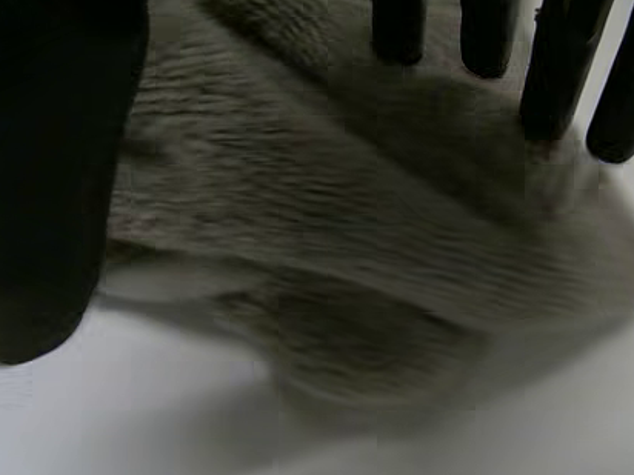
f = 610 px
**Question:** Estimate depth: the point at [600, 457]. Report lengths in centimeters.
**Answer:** 22.3 centimeters

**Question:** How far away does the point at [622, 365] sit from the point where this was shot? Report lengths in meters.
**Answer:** 0.249 meters

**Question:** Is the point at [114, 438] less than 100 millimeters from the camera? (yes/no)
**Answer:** no

